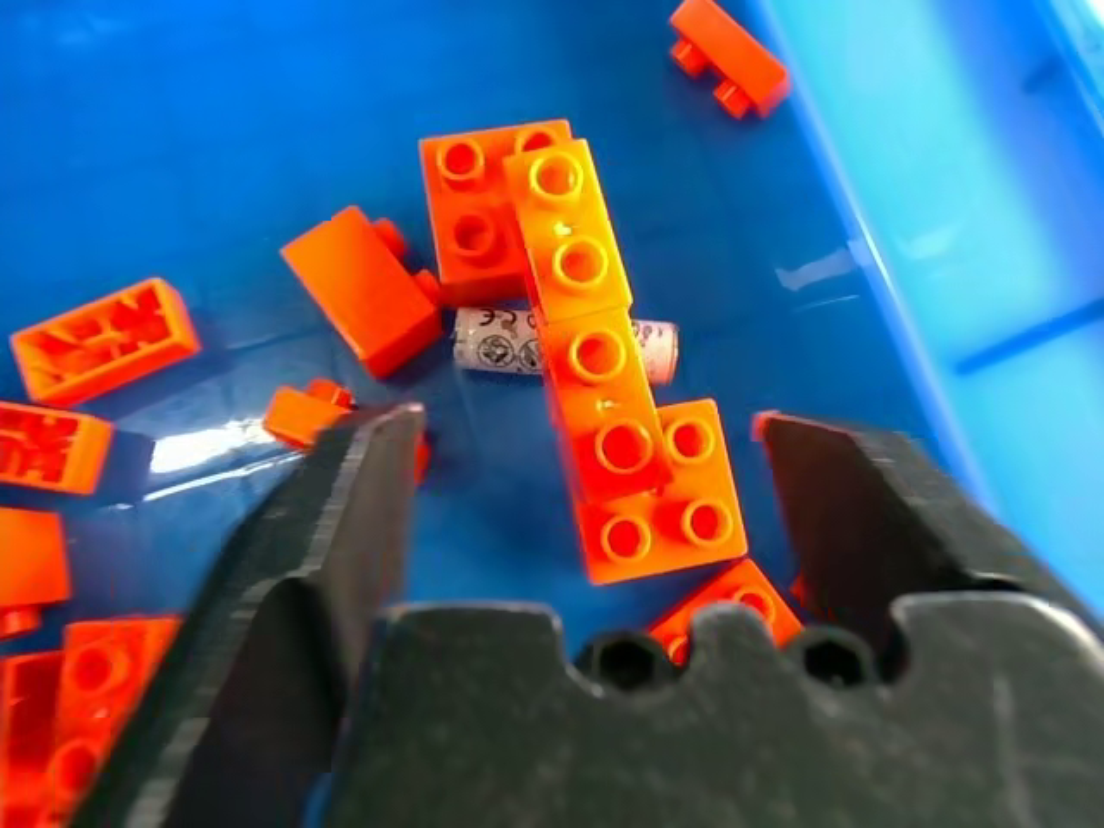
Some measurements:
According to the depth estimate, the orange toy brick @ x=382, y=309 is one hundred thirty-six millimetres from the camera.
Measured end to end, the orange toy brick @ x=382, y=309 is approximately thirty-three millimetres.
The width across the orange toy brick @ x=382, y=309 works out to eighteen millimetres.
